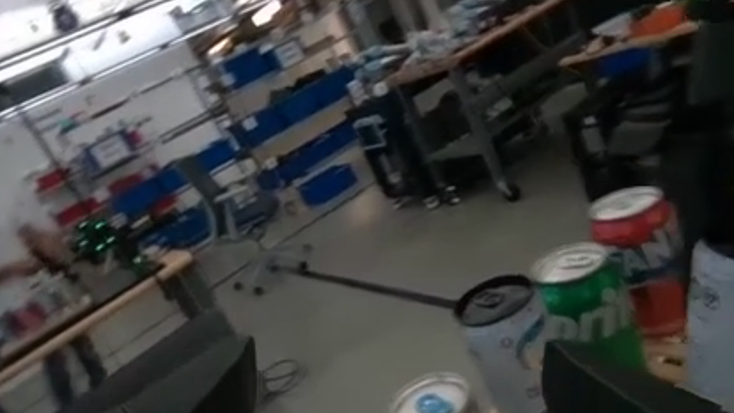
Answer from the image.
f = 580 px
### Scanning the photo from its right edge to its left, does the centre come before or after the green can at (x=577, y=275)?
after

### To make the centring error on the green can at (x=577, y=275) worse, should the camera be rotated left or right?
left

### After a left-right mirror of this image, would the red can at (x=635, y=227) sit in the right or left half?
left

